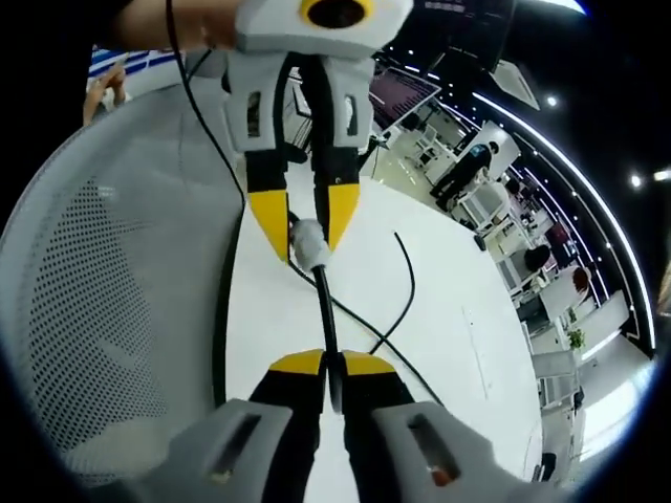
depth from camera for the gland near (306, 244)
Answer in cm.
12.1
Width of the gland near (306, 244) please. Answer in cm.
1.8
